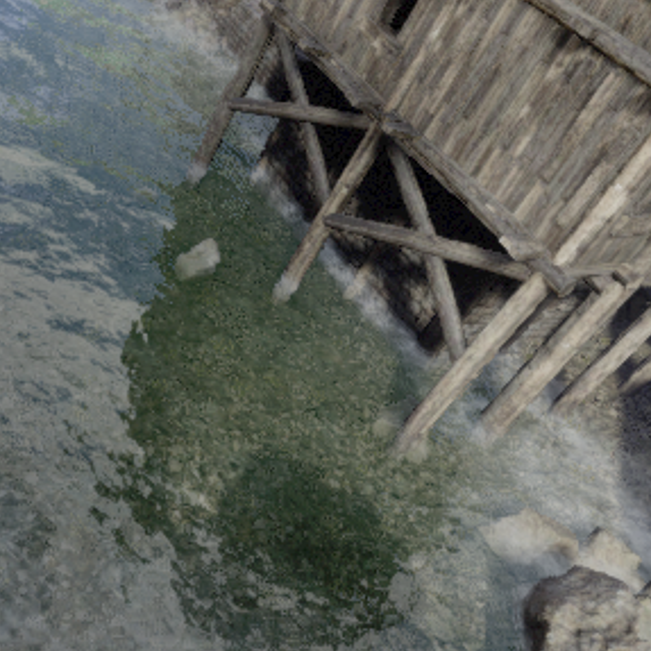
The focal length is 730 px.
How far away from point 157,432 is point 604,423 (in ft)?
35.3

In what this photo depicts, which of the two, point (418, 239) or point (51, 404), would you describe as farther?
point (418, 239)

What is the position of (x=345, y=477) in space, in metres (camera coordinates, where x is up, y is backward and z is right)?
(-2.85, -13.54, 0.31)

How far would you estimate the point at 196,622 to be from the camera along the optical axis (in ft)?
31.9

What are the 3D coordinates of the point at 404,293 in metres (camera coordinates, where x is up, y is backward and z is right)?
(0.64, -17.56, 1.67)

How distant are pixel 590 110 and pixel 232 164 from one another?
1128 centimetres

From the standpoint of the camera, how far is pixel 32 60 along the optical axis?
21290 millimetres

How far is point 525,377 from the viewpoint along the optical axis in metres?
15.3

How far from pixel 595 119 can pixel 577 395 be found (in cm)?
693

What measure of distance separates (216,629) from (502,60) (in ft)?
33.7

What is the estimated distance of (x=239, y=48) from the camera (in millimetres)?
27111

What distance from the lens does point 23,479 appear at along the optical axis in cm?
1011

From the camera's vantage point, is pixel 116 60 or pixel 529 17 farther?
pixel 116 60

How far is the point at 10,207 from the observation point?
15344 mm

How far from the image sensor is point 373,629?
11128mm

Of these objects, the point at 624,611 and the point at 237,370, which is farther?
the point at 237,370

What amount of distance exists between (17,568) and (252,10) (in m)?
22.7

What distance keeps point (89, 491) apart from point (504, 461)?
351 inches

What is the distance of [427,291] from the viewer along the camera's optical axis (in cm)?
1714

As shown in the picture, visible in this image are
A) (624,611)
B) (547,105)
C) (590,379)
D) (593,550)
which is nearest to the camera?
(624,611)

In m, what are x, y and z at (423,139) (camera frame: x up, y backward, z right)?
(3.33, -14.44, 1.63)

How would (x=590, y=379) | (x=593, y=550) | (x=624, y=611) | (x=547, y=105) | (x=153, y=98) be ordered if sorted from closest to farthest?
(x=624, y=611), (x=547, y=105), (x=593, y=550), (x=590, y=379), (x=153, y=98)

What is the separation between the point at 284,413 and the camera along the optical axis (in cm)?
1419
